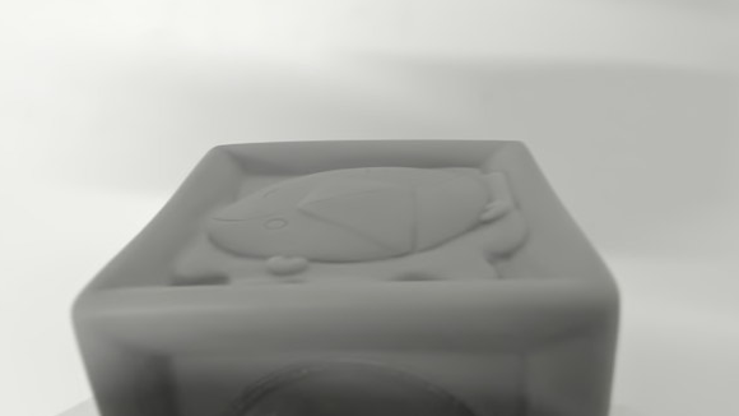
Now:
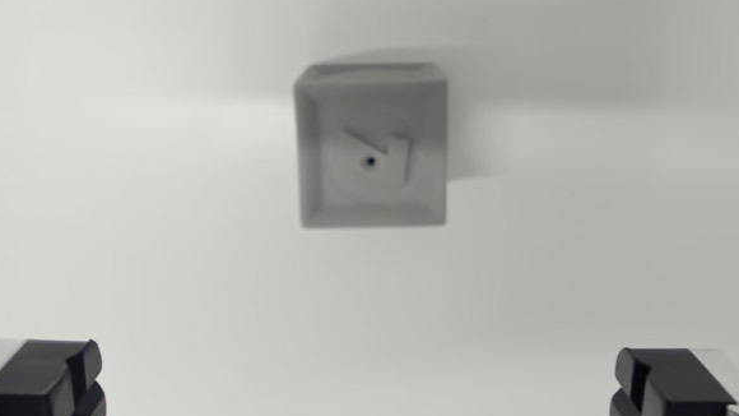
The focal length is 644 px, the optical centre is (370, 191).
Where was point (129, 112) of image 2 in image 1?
out of view
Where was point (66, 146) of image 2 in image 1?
out of view
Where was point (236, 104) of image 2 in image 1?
out of view
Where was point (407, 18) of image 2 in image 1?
out of view
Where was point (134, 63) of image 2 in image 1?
out of view
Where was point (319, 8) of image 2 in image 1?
out of view
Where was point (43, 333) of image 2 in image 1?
out of view
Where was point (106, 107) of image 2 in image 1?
out of view
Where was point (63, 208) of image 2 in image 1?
out of view
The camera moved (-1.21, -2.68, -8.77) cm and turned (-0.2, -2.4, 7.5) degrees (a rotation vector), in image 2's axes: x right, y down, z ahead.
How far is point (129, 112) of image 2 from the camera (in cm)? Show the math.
Match in image 1: out of view, so can't triangulate
Depth ≈ 27.9 cm
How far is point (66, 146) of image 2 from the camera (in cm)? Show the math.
Match in image 1: out of view, so can't triangulate
Depth ≈ 28.4 cm
